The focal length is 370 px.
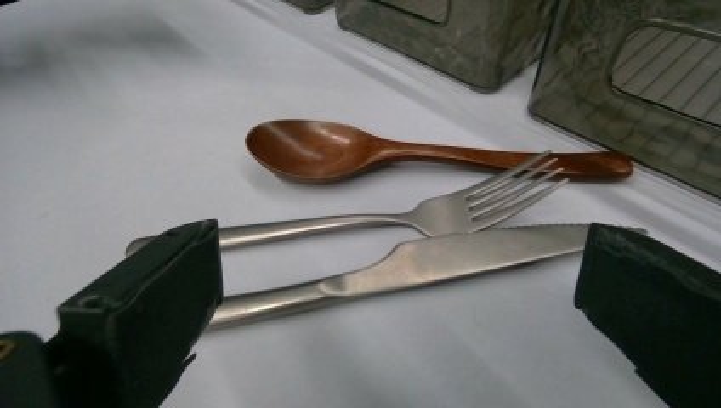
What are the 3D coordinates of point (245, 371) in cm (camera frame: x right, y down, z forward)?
(-4.1, 6.0, 13.2)

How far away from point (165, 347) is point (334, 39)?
0.266m

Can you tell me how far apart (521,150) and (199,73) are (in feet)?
0.751

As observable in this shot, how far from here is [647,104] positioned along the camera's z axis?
157 millimetres

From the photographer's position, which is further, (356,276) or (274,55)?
(274,55)

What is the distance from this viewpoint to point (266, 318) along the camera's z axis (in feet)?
0.469

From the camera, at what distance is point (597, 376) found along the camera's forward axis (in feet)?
0.388

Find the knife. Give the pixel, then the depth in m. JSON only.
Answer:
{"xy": [442, 260], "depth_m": 0.149}

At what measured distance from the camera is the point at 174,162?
0.691 feet

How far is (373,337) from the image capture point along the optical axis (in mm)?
135

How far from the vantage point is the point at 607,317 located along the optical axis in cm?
7.5

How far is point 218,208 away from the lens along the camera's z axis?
0.184 meters

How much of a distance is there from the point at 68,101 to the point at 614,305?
0.342 meters

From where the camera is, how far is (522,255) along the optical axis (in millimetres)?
145

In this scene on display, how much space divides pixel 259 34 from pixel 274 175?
0.169 metres

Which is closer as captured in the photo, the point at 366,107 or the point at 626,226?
the point at 626,226

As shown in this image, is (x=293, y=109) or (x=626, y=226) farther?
(x=293, y=109)

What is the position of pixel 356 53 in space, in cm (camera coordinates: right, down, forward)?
(-0.3, -10.8, 26.5)
